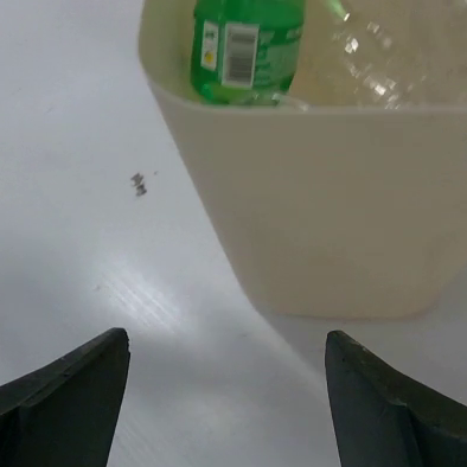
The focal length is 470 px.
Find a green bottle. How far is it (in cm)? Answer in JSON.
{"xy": [247, 40], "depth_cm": 23.7}
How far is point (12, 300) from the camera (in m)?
0.460
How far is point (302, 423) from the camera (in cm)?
37.9
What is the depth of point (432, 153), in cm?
18.6
